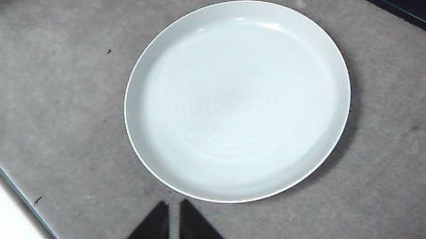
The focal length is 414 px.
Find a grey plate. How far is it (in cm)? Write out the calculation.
Position in the image: (239, 98)
Edge pixels: (124, 101), (351, 101)
Apparent span = 351 - 124 = 227 px
Physical span ≈ 18.5 cm
Depth = focal length * physical span / apparent span = 414 * 18.5 / 227 = 33.7 cm
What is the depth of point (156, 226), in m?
0.103
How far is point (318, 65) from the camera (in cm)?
34.5
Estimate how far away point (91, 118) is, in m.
0.391
